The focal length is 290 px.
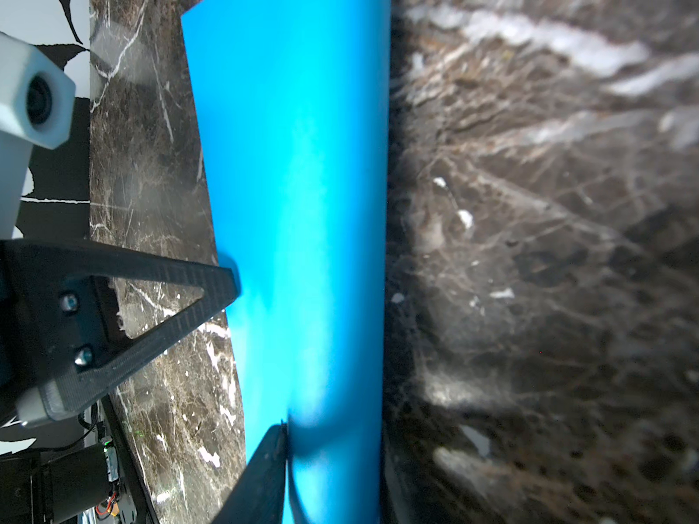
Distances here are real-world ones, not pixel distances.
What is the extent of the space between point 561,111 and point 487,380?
6.1 centimetres

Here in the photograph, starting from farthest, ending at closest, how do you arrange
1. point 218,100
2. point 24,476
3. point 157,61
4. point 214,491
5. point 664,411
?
point 24,476, point 157,61, point 214,491, point 218,100, point 664,411

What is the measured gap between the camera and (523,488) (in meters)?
0.07

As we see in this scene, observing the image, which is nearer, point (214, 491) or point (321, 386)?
point (321, 386)

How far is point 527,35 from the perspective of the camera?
0.07 m

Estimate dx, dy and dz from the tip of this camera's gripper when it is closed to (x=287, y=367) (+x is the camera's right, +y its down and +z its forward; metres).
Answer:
(-0.014, -0.020, 0.001)

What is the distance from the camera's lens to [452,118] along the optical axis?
0.08 metres

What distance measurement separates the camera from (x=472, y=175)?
0.264 feet

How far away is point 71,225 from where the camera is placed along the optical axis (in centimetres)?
46.6

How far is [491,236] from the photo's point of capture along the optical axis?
0.08 m

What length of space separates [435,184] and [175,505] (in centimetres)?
29.2

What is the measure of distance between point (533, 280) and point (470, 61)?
5.5cm

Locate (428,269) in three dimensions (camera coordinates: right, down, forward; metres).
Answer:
(0.023, 0.002, 0.088)

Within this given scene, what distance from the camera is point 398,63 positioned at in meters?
0.09

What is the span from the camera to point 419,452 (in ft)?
0.30

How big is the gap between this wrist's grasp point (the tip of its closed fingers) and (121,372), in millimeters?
85

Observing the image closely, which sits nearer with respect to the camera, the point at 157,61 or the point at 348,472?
the point at 348,472

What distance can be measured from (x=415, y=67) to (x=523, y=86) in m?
0.03

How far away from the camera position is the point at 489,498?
0.08 metres

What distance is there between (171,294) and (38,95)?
146 millimetres

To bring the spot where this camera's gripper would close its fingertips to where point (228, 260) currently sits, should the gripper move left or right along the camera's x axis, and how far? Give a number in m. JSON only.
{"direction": "left", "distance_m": 0.053}

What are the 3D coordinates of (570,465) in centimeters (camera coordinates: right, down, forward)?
(4.9, 4.2, 6.8)

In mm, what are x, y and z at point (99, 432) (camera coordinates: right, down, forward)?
(-311, 198, 338)

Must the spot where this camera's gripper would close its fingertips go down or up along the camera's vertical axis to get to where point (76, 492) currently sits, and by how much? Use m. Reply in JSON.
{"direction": "down", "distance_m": 0.177}

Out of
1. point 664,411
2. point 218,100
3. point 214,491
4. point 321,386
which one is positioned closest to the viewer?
point 664,411

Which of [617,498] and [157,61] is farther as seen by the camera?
[157,61]

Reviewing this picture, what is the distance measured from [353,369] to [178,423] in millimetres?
208
